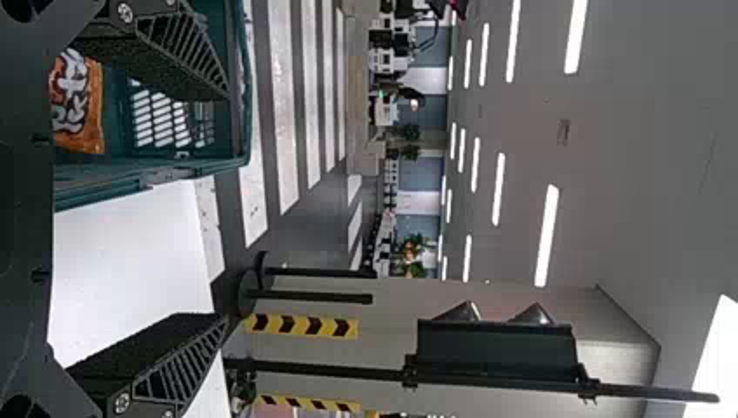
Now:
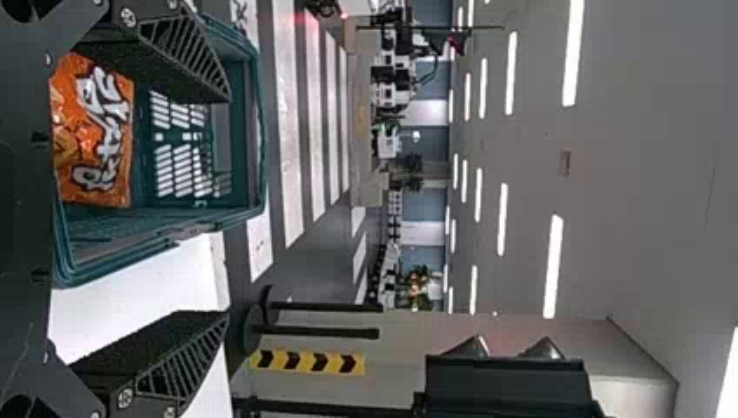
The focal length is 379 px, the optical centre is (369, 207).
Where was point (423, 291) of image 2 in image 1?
[418, 260]
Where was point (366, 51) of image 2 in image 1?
[364, 13]
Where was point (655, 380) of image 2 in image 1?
[638, 344]
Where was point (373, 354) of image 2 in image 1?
[366, 318]
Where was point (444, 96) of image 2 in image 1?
[444, 63]
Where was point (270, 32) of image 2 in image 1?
out of view
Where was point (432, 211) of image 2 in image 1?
[429, 181]
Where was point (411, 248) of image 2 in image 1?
[407, 217]
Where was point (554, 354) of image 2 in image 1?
[543, 319]
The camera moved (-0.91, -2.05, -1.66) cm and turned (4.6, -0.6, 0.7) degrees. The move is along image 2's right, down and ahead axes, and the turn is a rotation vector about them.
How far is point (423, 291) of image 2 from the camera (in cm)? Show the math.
In image 1: (418, 260)
Lens distortion: small
With the camera's turn undone = (418, 260) rotated by (-4.6, 0.6, -0.7) degrees = (424, 291)
Disparity in x = 424 - 423 = 1 px, too small to triangulate
Depth by eye ≈ 1078.3 cm
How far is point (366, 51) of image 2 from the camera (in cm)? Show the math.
In image 1: (364, 13)
Lens distortion: small
With the camera's turn undone = (364, 13) rotated by (-4.6, 0.6, -0.7) degrees = (366, 50)
Disparity in y = 50 - 51 = -1 px, too small to triangulate
Depth by eye ≈ 638.9 cm
